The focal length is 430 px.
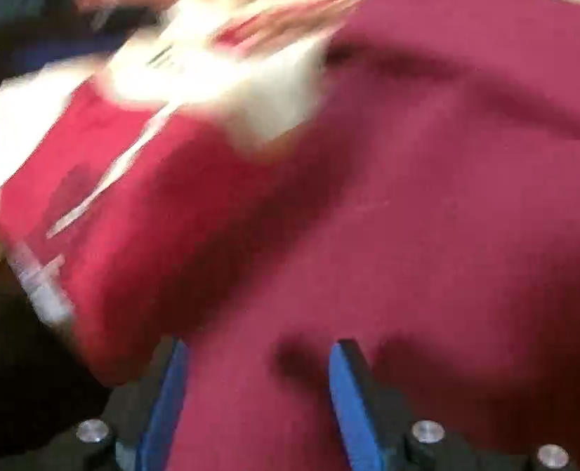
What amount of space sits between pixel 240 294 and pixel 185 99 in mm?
183

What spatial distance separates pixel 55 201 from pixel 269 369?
0.795 ft

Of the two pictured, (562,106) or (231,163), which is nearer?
(562,106)

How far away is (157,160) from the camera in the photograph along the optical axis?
10.43 inches

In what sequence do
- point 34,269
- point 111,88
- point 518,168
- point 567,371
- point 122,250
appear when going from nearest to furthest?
1. point 567,371
2. point 518,168
3. point 122,250
4. point 34,269
5. point 111,88

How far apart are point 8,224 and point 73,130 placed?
0.337 feet

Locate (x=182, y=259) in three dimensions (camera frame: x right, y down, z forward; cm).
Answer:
(-5.5, 1.2, 21.7)

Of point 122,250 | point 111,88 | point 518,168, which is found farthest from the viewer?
point 111,88

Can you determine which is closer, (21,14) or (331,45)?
(21,14)

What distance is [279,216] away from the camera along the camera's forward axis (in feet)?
0.644

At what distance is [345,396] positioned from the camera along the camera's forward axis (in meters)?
0.102

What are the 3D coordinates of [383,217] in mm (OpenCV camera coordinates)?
(37, -7, 168)

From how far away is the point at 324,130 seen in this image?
0.213 m

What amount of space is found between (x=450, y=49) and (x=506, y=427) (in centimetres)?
18.4

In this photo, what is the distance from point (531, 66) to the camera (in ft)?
0.595

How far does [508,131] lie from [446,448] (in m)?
0.160

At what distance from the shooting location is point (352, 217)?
0.173 m

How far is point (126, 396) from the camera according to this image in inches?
3.42

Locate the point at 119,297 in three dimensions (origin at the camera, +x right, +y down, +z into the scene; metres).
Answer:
(-0.093, 0.034, 0.220)

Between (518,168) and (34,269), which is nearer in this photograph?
(518,168)

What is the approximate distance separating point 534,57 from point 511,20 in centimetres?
3.9

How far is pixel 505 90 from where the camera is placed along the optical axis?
187mm

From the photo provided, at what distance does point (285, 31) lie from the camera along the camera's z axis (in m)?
0.330
